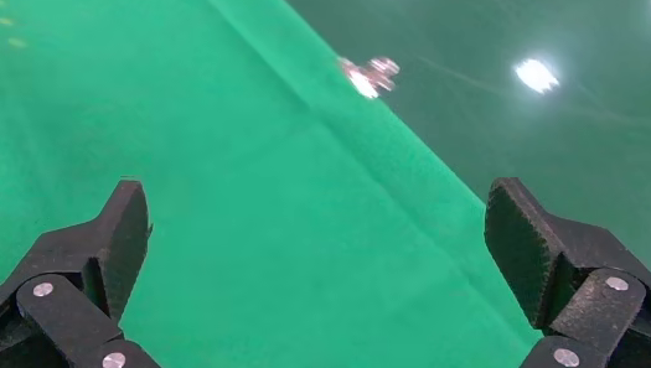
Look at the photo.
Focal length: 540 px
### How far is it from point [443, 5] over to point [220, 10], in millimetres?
330 mm.

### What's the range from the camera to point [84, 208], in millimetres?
598 mm.

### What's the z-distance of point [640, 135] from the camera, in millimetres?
644 mm.

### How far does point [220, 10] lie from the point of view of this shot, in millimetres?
797 mm.

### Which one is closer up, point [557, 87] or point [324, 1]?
Point [557, 87].

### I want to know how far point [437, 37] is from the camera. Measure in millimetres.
754 mm.

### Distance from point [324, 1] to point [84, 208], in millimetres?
460 mm.

